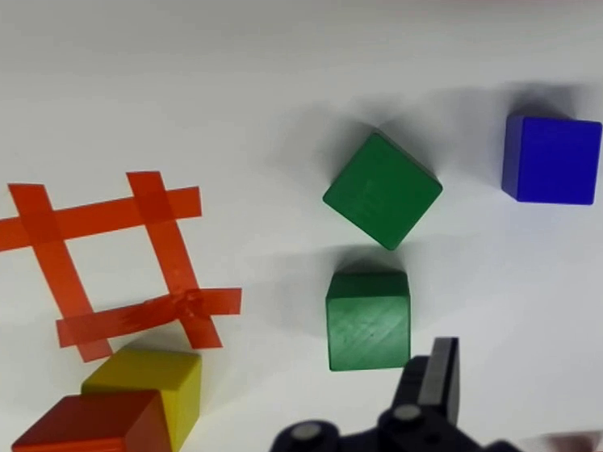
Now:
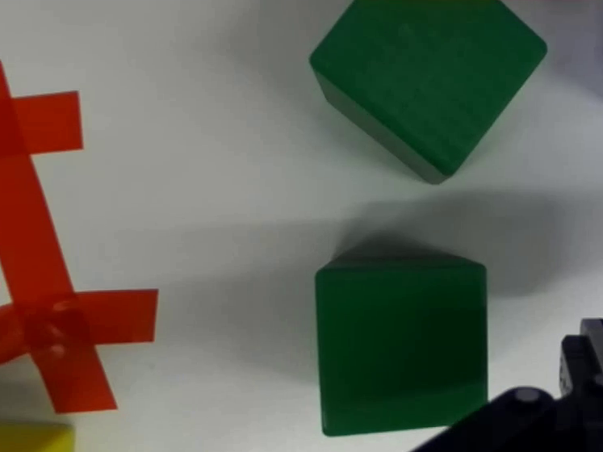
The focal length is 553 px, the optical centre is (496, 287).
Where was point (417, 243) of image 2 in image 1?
[382, 265]
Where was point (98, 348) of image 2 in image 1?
[212, 317]
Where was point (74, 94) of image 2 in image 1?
[197, 188]
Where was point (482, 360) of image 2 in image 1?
[408, 336]
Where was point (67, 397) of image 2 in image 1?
[197, 341]
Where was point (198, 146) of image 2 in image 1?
[262, 214]
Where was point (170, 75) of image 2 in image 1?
[247, 176]
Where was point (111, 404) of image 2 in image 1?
[220, 345]
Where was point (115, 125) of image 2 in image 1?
[219, 203]
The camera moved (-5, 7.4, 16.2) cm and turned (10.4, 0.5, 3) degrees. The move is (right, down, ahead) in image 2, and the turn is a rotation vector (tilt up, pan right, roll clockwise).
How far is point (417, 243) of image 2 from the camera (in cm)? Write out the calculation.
Same point in image 1: (382, 265)
Lens distortion: small
Corrected for the turn = (382, 265) rotated by (-10.4, -0.5, -3) degrees = (377, 372)
Disparity in y = 372 - 243 = 129 px
Pixels from centre = 372 - 287 = 85 px
Depth = (focal length · move down - pixels from centre · move ahead) / disparity = (553 · 7.4 - 85 · 16.2) / 129 = (4092.2 - 1377) / 129 = 2715.2 / 129 = 21.0 cm
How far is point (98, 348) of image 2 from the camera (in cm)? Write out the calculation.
Same point in image 1: (212, 317)
Lens distortion: small
Corrected for the turn = (212, 317) rotated by (-10.4, -0.5, -3) degrees = (202, 436)
Disparity in x = 202 - 98 = 104 px
Pixels from centre = 202 - 496 = -294 px
Depth = (focal length · move right - pixels from centre · move ahead) / disparity = (553 · (-5) - (-294) · 16.2) / 104 = (-2765 - (-4762.8)) / 104 = 1997.8 / 104 = 19.2 cm
